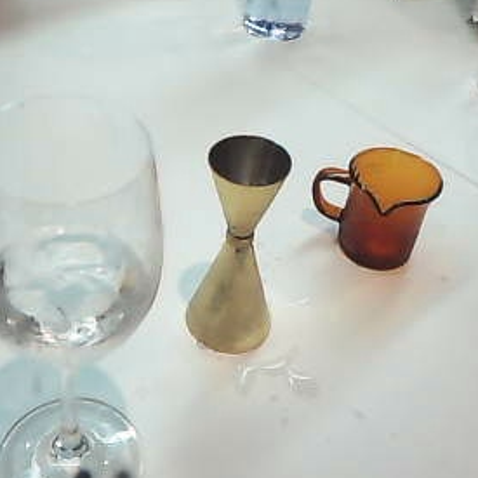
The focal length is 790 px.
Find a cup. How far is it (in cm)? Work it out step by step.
Position in the image: (393, 183)
Opposite edges: (344, 253), (395, 148)
Span in pixels = sqrt((395 - 344)**2 + (253 - 148)**2) = 117 px
Actual span ~ 7.8 cm
Depth = focal length * actual span / span in pixels = 790 * 7.8 / 117 = 52.7 cm
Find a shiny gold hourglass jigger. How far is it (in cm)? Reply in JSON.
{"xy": [226, 313], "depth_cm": 45.2}
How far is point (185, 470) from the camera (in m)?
0.404
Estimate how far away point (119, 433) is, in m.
0.414
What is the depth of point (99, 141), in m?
0.302
